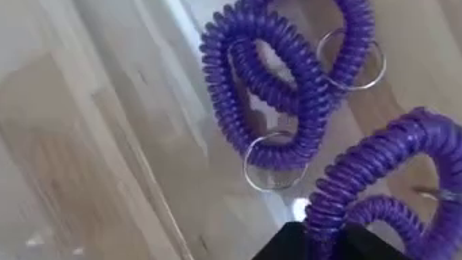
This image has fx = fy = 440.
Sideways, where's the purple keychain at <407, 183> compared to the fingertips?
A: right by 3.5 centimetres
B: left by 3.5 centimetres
A
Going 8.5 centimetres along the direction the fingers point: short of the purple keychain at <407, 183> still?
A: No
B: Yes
A
